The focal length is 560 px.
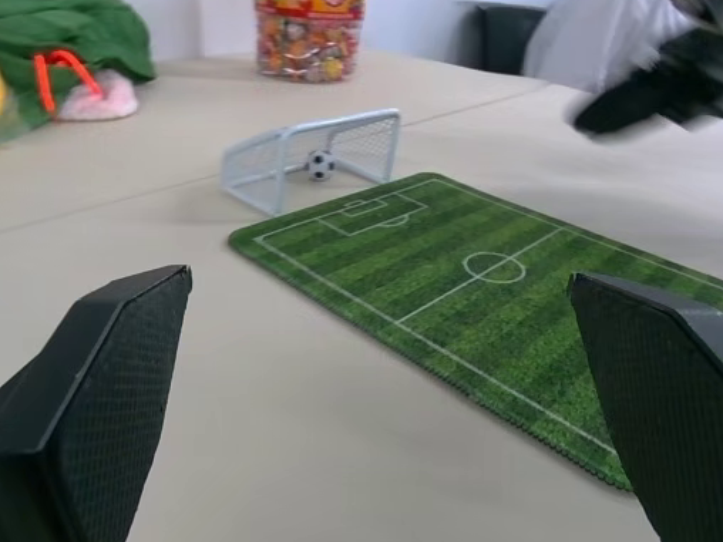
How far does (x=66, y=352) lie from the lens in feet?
0.213

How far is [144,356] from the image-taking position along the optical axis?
78 millimetres

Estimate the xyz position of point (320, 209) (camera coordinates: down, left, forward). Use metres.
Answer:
(-0.039, 0.026, 0.353)

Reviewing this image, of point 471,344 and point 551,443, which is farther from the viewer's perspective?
point 471,344

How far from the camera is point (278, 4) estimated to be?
0.658m

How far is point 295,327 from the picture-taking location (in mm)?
247

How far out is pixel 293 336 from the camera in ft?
0.794

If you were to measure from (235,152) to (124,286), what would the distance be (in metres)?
0.275

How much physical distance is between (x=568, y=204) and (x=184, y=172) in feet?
0.905

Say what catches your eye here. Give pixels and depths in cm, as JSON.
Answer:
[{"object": "goal", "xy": [310, 158], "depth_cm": 39.9}]

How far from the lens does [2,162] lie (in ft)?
1.277

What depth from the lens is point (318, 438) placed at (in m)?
0.192

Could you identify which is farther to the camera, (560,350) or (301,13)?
(301,13)

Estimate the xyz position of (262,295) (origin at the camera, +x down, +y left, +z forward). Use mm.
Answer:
(11, 47, 268)

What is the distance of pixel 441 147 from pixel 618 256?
207 mm

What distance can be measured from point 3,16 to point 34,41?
56 millimetres

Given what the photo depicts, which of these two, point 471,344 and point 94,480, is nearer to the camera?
point 94,480

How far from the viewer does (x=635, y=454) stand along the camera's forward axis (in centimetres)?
8.0
